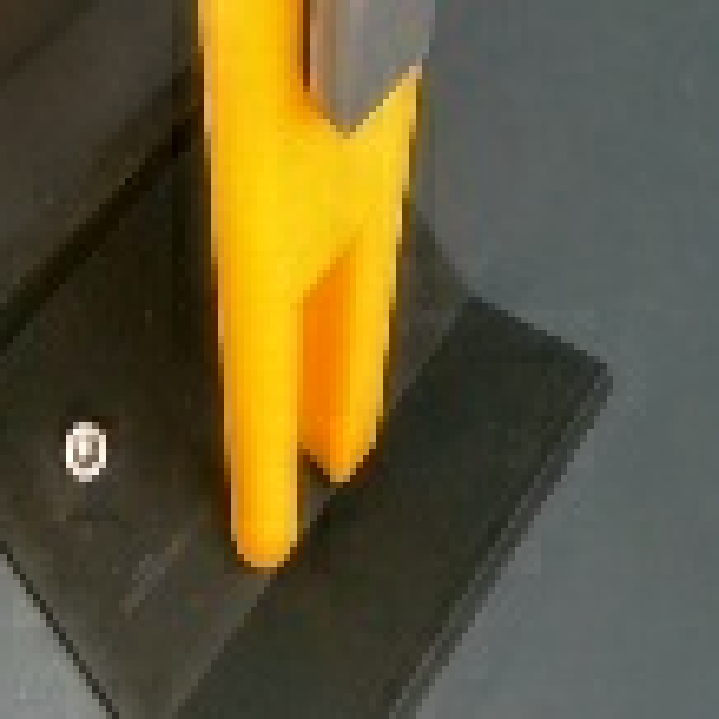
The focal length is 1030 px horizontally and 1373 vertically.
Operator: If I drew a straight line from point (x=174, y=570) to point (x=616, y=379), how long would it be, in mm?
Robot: 136 mm
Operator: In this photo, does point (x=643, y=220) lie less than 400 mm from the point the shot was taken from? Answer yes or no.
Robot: yes
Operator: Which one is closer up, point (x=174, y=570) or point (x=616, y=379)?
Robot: point (x=174, y=570)
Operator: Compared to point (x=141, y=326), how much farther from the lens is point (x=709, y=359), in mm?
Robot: 79 mm
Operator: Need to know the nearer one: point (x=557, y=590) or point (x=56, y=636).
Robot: point (x=56, y=636)
